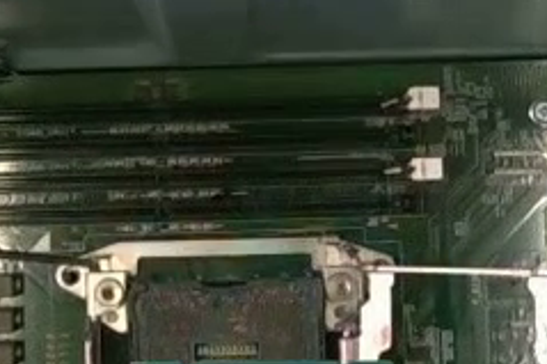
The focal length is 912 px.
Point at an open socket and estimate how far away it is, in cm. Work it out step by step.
Location: (223, 319)
Endpoints: (127, 310), (323, 306)
Span in the image = √((323 - 127)² + (310 - 306)²) = 196 px
Real span ≈ 5.9 cm
Depth = focal length × real span / span in the image = 912 × 5.9 / 196 = 27.5 cm
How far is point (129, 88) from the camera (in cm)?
28.2
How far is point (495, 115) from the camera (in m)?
0.279
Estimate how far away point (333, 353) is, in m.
0.272
